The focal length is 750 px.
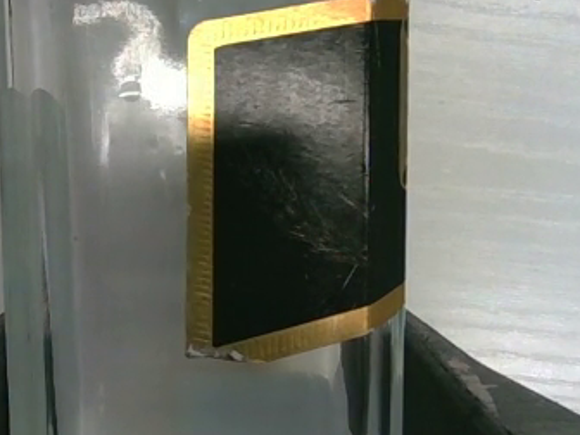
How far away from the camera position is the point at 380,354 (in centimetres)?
10.9

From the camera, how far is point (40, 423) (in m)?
0.106

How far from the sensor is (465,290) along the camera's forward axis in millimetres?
183

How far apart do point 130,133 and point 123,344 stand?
0.030 m

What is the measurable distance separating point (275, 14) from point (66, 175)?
37mm

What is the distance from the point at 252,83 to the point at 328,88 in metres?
0.011

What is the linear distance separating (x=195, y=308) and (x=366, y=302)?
24 mm

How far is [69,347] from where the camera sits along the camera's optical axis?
0.104 m

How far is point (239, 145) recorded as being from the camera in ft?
0.341

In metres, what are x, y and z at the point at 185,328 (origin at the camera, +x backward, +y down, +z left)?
(-0.104, 0.016, 0.015)

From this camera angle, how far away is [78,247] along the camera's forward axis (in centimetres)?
10.3

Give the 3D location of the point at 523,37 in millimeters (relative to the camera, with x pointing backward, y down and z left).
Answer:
(-175, -41, -52)

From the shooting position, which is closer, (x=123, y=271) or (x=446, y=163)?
(x=123, y=271)

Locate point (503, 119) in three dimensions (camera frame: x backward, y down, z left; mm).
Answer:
(-178, -22, -49)

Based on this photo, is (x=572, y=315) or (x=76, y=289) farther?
(x=572, y=315)

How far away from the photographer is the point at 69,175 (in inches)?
4.05

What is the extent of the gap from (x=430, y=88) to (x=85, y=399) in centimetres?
11.0

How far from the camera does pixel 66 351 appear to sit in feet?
0.343

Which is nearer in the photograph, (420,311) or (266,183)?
(266,183)

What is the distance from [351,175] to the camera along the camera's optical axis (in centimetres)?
10.6
